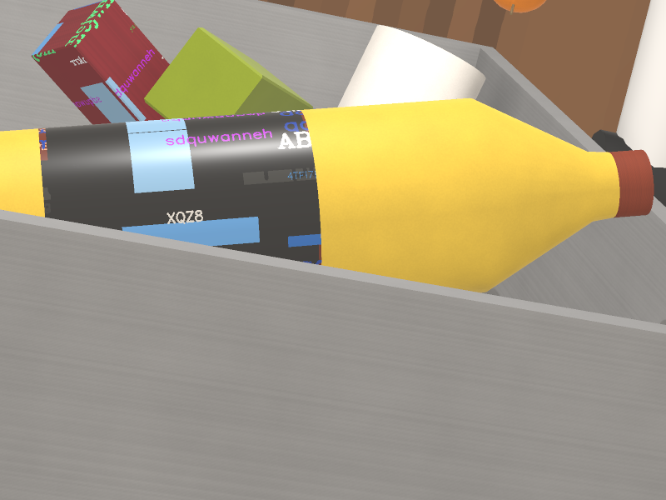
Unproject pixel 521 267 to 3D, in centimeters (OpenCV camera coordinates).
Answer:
(8.4, 0.8, 87.2)

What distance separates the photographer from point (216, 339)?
0.733 metres

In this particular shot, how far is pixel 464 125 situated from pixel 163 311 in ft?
0.618

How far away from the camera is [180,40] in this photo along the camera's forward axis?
129.3cm

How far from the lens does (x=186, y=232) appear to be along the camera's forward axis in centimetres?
82.0

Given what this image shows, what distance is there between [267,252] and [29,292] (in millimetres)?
140

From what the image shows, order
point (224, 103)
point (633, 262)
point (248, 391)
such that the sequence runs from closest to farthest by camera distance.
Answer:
point (248, 391), point (633, 262), point (224, 103)

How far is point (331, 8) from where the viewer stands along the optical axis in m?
4.101

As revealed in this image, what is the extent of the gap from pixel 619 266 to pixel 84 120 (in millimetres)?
447

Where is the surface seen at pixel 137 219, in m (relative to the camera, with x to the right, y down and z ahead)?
(-0.082, -0.013, 0.817)

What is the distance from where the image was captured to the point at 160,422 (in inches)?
29.13

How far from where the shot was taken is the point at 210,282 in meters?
0.726

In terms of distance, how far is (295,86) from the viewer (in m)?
1.314

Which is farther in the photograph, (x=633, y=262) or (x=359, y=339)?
(x=633, y=262)

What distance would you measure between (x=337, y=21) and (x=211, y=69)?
26.9cm

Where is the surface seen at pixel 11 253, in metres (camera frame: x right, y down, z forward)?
(-0.117, 0.001, 0.711)

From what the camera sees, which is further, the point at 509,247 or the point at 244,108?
the point at 244,108

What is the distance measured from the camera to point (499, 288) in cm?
118.9

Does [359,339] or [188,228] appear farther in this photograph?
[188,228]

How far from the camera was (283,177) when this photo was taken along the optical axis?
0.827 meters

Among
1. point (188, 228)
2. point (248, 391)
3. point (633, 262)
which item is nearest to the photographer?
point (248, 391)

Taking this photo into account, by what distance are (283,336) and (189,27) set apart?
58.8 centimetres

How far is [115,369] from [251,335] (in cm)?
5.3
